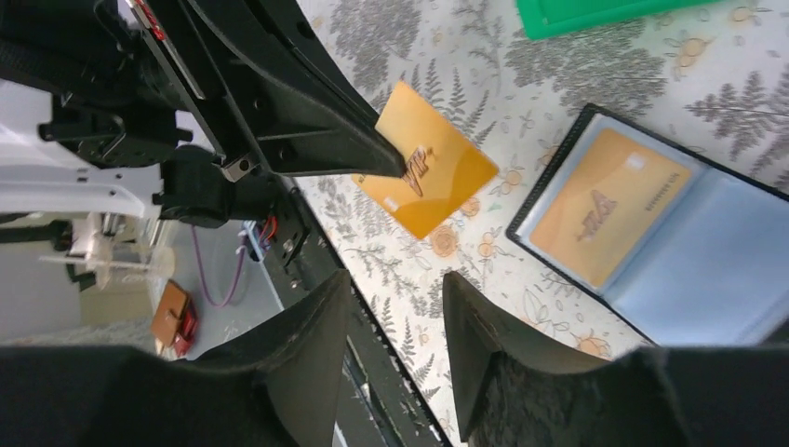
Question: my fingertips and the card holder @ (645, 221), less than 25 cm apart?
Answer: yes

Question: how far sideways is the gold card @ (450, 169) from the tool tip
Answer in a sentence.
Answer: In the left-right direction, the gold card @ (450, 169) is displaced from the claw by 2.3 cm right.

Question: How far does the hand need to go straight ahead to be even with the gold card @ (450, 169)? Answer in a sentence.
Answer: Moving straight along its axis, the tool tip reaches the level of the gold card @ (450, 169) after 5.0 cm.

